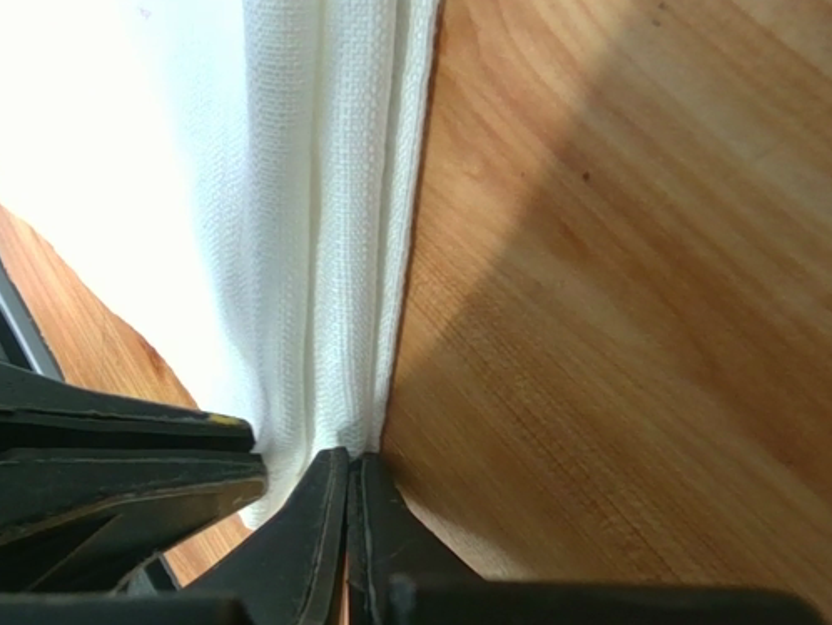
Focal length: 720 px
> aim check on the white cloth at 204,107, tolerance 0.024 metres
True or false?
False
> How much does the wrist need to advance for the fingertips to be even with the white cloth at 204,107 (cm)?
5.3
